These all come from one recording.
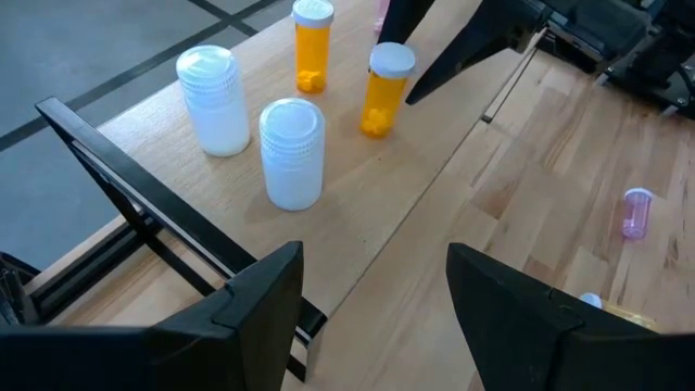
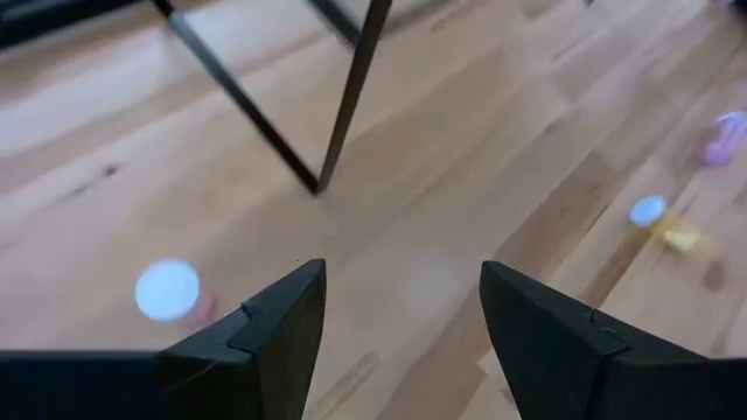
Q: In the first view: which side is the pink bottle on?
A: right
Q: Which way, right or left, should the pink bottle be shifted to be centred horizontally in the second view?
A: left
